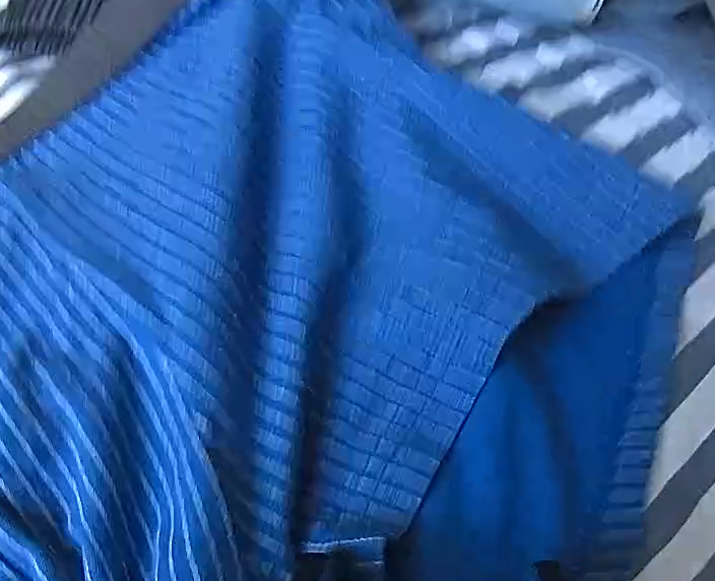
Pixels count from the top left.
> is the spot at pixel <387, 435> behind the spot at pixel <352, 216> depth-wise
Return JSON.
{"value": false}
> I'd like to know the distance between the spot at pixel <352, 216> and the spot at pixel <473, 123>. Give it in inches. Roughly is fine. Return JSON.
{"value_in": 2}
> What's the depth to the spot at pixel <168, 7> (inches)? Roughly is fine. Return JSON.
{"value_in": 8}
> Who is nearer to the camera, the spot at pixel <473, 123> or the spot at pixel <621, 435>? Return JSON.
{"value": "spot at pixel <621, 435>"}
> Let me check the distance from the spot at pixel <168, 7> to the spot at pixel <621, 435>. Give it in inches. Roughly is fine. Return JSON.
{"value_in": 8}
> depth from camera for the spot at pixel <425, 481>
Give it in inches. Roughly is fine. Return JSON.
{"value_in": 5}
> Tell me how far into the scene the spot at pixel <499, 435> sits, measured from the camera. Give it in inches. Roughly is fine. Return JSON.
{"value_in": 5}
> If I drew a straight line from the spot at pixel <387, 435> to the spot at pixel <499, 435>, how long would it be (inches)? Roughly is fine. Return JSON.
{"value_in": 1}
